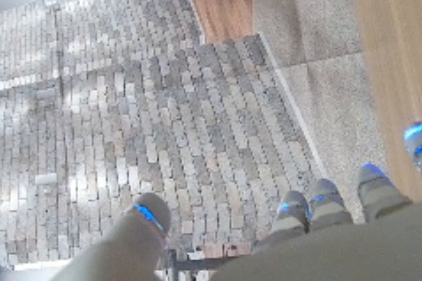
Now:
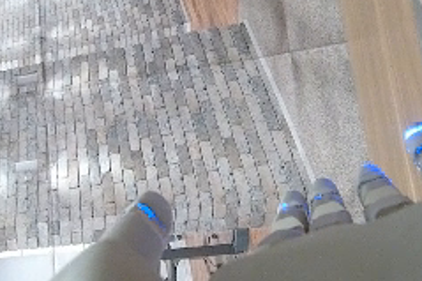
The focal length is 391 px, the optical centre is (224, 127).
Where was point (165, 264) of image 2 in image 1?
[183, 274]
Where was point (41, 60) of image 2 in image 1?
[58, 75]
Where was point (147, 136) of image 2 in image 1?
[165, 149]
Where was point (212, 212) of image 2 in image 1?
[230, 223]
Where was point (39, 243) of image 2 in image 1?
[60, 255]
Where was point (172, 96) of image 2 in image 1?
[188, 108]
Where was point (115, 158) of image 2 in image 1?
[133, 170]
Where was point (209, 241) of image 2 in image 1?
[228, 252]
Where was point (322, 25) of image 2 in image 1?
[337, 35]
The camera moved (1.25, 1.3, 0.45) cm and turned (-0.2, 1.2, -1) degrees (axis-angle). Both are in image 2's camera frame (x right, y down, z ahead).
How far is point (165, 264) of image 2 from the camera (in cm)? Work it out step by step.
Match in image 1: (183, 274)
Lens distortion: small, but non-square pixels can throw off triangulation
Estimated depth ≈ 58.2 cm
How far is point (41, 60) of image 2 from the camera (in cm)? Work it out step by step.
Match in image 1: (58, 75)
Lens distortion: small, but non-square pixels can throw off triangulation
Estimated depth ≈ 64.9 cm
